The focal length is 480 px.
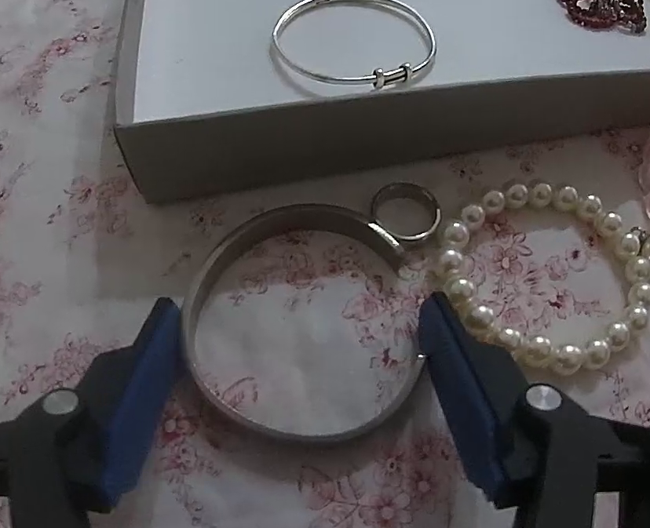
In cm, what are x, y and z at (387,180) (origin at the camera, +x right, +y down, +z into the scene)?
(2.0, -2.7, 15.3)

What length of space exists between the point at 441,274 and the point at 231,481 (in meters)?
0.079

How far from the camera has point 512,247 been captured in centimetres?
14.2

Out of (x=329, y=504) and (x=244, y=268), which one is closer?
(x=329, y=504)

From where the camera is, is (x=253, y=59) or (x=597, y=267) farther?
(x=253, y=59)

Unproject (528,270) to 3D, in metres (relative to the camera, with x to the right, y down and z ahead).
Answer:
(0.062, 0.003, 0.138)

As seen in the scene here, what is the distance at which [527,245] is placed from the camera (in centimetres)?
14.2

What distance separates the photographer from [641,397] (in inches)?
4.58

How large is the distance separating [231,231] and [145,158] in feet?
0.106

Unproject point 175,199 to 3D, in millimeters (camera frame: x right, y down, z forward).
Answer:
(-47, -19, 144)

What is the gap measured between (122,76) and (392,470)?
0.442ft

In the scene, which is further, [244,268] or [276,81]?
[276,81]

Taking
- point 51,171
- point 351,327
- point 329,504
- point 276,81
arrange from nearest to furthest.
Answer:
point 329,504 → point 351,327 → point 51,171 → point 276,81

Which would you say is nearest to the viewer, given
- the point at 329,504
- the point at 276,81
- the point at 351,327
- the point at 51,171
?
the point at 329,504

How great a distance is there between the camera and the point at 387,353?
125 millimetres

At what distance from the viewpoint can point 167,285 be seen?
0.436 ft

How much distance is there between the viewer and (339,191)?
0.150 meters

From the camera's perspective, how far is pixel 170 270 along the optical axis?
0.444 feet

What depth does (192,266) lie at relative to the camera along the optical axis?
0.447ft

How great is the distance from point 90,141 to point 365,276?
111mm

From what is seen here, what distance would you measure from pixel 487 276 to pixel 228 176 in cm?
8.3

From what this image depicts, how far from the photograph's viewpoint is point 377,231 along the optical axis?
0.138 meters

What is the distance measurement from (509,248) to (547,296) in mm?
19
